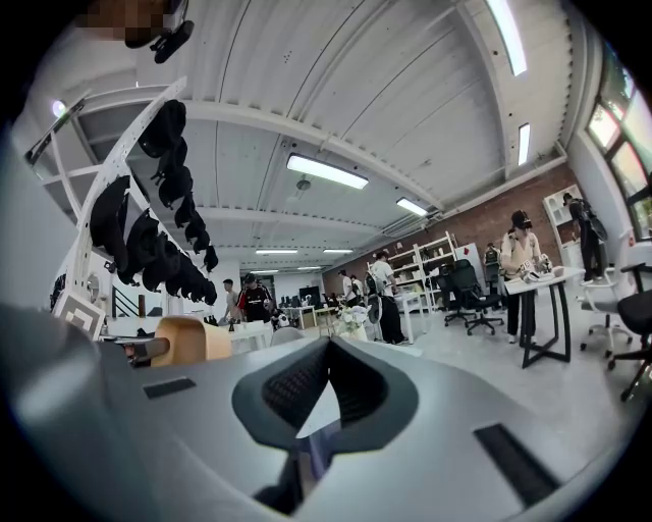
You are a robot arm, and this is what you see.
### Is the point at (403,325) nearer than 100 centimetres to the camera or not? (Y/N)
N

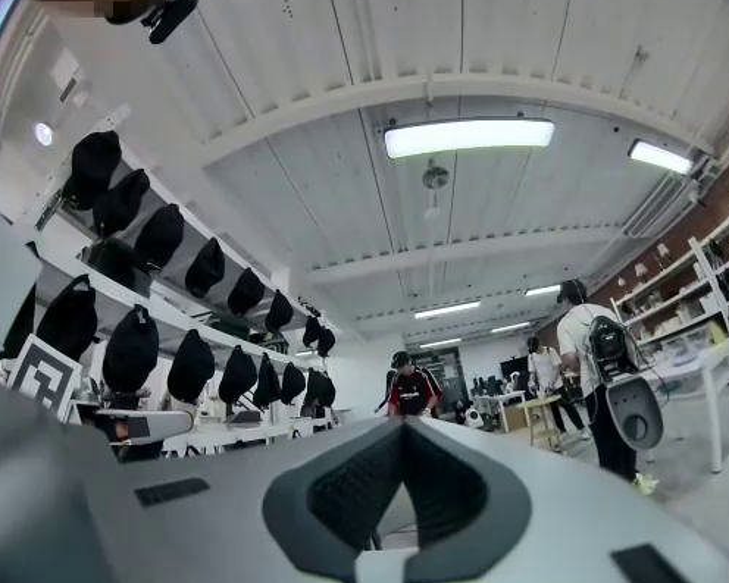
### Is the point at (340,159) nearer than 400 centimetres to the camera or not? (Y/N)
Y

